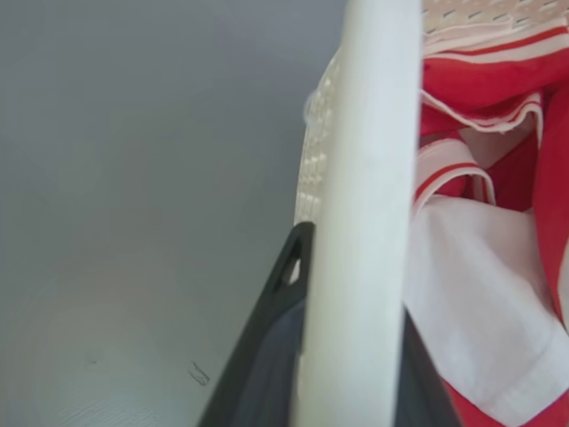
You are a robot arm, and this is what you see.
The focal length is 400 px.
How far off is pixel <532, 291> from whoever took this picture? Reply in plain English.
Estimated at 14.4 centimetres.
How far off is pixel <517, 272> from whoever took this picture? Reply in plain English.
Estimated at 14.6 centimetres.
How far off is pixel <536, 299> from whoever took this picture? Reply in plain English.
Estimated at 14.5 centimetres.
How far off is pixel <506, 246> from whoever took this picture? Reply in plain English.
Estimated at 14.9 centimetres.
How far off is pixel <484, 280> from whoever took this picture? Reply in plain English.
Estimated at 14.6 centimetres.
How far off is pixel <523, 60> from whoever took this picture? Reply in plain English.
Estimated at 15.8 centimetres.
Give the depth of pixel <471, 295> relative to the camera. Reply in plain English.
14.6 centimetres.
